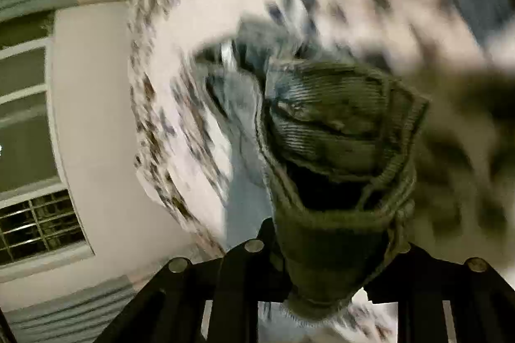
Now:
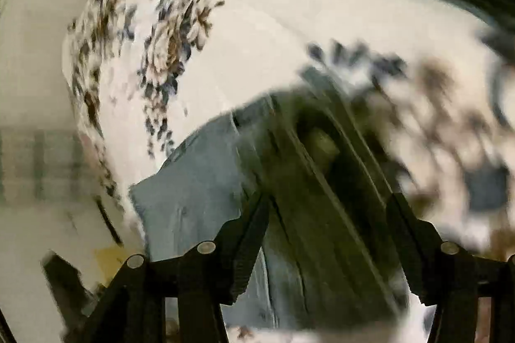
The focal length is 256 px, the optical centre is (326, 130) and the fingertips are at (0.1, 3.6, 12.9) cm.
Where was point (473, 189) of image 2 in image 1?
[463, 8]
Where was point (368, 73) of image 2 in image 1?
[301, 3]
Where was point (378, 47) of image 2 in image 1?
out of view
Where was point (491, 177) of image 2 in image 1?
out of view
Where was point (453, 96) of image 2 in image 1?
out of view
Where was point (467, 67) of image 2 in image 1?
out of view
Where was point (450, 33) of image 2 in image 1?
out of view
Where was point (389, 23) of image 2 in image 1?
out of view
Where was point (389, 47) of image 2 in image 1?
out of view
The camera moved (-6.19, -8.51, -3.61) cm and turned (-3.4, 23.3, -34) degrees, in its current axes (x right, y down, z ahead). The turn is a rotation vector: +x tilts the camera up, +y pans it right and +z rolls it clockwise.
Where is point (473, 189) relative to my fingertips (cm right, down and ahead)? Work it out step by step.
Match in image 1: (463, 8)
Lens distortion: too large to triangulate
Depth by eye: about 18.2 cm
Right of the camera: about 12.2 cm
Down from the camera: about 4.9 cm
From the fingertips = (right, down, depth) - fingertips = (12.2, 4.9, 18.2) - (0.1, 3.6, 12.9) = (12.1, 1.3, 5.3) cm
Between the fingers? no
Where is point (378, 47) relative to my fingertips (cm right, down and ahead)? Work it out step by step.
Match in image 1: out of view, so can't triangulate
Depth by eye: about 20.7 cm
Right of the camera: about 4.5 cm
Down from the camera: about -7.1 cm
From the fingertips = (right, down, depth) - fingertips = (4.5, -7.1, 20.7) - (0.1, 3.6, 12.9) = (4.4, -10.7, 7.8) cm
Between the fingers? no
